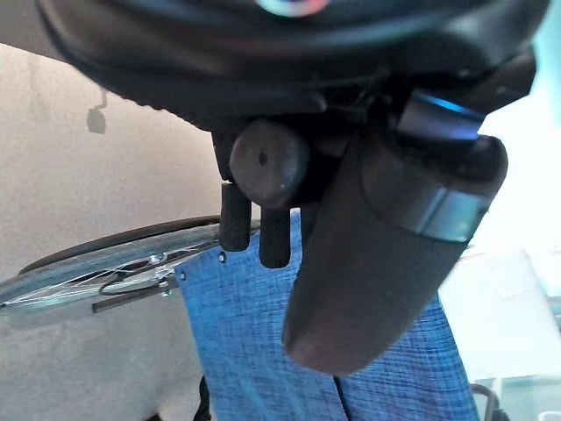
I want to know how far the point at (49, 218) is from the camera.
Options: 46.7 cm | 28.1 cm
46.7 cm
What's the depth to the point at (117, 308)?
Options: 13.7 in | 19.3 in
19.3 in
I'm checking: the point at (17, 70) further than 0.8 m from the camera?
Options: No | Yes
No
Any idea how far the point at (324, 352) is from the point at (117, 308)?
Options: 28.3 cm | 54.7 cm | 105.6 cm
54.7 cm
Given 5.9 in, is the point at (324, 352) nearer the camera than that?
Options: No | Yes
Yes
